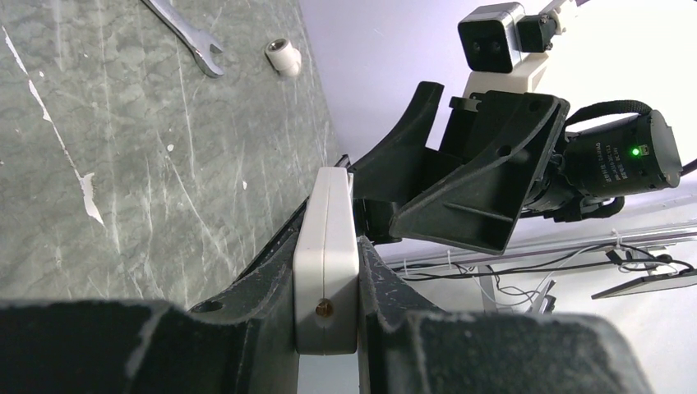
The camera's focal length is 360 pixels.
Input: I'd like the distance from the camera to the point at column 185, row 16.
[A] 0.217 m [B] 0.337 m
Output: [B] 0.337 m
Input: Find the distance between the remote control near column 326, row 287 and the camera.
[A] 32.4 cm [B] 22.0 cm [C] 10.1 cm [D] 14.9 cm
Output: [C] 10.1 cm
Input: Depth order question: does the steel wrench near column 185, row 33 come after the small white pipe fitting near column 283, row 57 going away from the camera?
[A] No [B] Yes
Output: [A] No
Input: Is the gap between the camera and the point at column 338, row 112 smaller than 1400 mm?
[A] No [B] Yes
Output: [B] Yes
